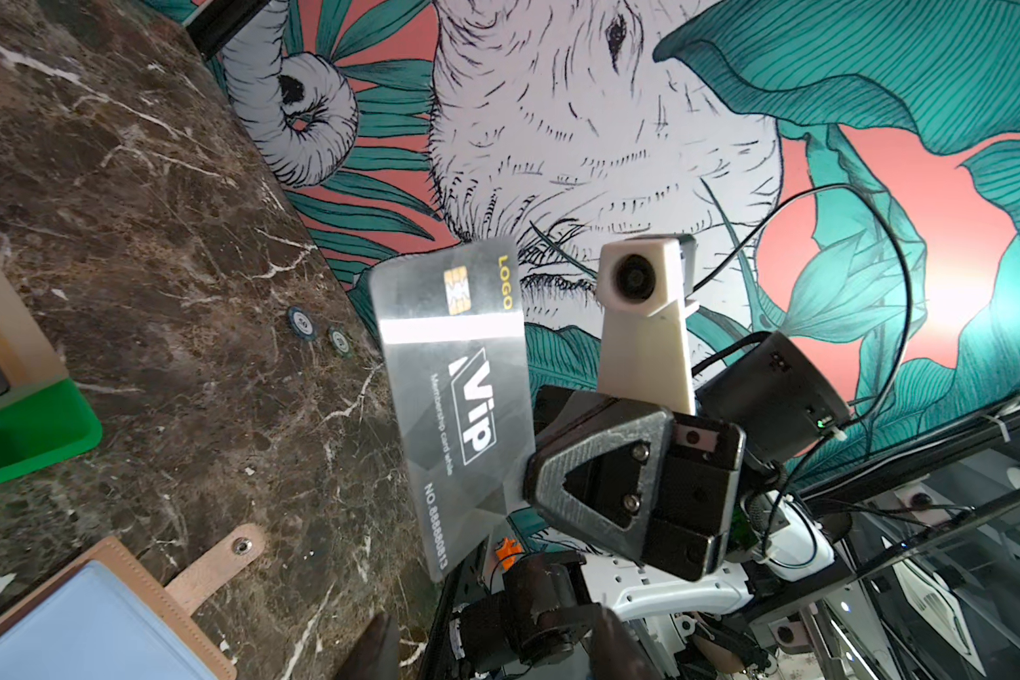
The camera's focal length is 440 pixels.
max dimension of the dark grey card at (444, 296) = 0.08 meters
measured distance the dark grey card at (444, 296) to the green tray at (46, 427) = 0.23 meters
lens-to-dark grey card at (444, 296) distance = 0.12 meters
